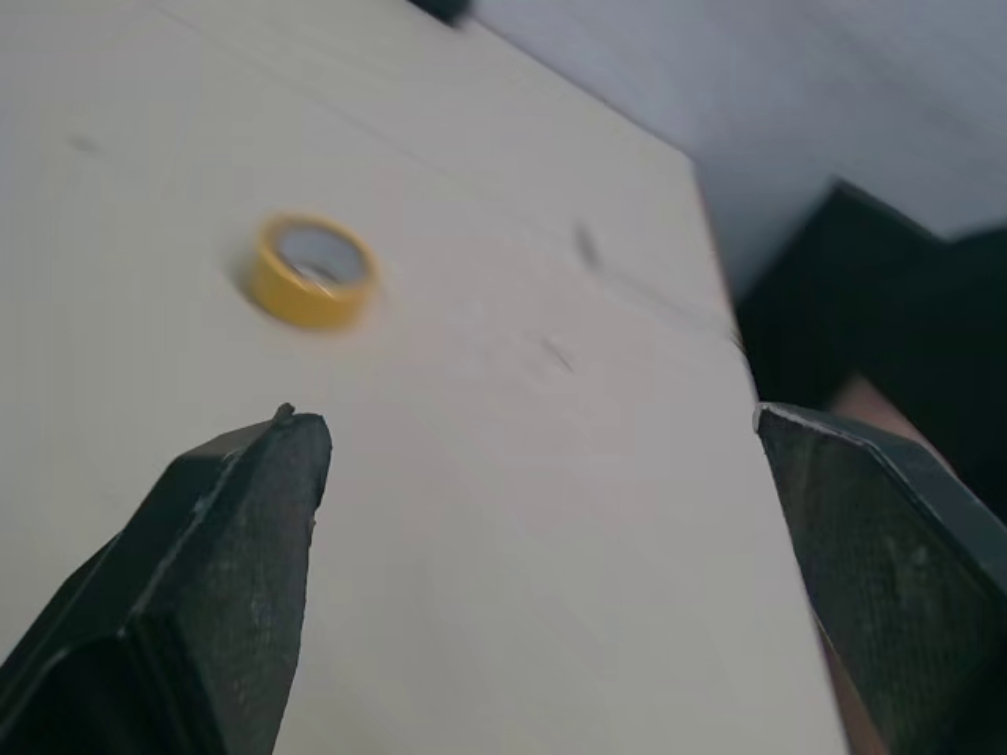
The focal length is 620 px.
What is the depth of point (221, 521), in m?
0.062
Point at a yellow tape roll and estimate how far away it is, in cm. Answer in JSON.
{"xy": [317, 271], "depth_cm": 23.2}
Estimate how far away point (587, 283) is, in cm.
38.0
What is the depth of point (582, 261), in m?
0.398
